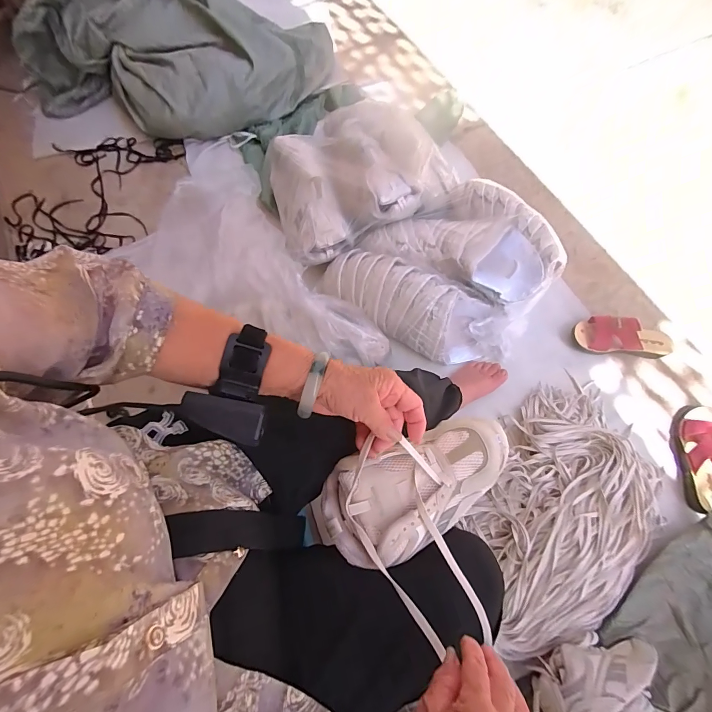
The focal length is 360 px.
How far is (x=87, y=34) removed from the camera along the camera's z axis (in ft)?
3.502

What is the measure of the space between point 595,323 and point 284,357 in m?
0.864

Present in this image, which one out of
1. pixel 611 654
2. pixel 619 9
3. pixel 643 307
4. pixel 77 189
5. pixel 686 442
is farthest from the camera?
pixel 619 9

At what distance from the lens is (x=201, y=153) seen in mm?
1099

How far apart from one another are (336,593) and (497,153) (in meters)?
1.257

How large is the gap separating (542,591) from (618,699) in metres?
0.156

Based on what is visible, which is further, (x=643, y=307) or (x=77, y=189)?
(x=77, y=189)

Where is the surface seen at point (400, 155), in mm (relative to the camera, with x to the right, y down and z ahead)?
(103, -465, 834)

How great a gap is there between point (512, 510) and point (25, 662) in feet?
2.455

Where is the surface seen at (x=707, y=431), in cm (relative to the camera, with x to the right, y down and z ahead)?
(74.5, 16.0, 76.3)

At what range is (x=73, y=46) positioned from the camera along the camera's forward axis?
1.073m

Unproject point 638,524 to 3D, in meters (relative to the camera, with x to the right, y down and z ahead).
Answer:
(0.521, 0.310, 0.663)

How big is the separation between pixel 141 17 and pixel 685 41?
7.083 ft

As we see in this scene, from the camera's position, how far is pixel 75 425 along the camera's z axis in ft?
0.739

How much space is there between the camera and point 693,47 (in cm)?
158.1

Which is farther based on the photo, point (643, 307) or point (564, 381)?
point (643, 307)

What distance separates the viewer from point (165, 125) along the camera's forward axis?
3.485ft

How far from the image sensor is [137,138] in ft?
3.686

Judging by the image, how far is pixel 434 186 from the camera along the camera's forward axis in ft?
2.870

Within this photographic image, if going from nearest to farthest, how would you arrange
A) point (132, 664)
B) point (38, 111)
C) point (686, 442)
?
point (132, 664) → point (686, 442) → point (38, 111)

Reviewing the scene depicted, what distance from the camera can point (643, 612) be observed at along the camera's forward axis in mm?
669

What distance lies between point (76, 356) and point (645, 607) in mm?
967

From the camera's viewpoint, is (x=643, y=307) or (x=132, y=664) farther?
(x=643, y=307)
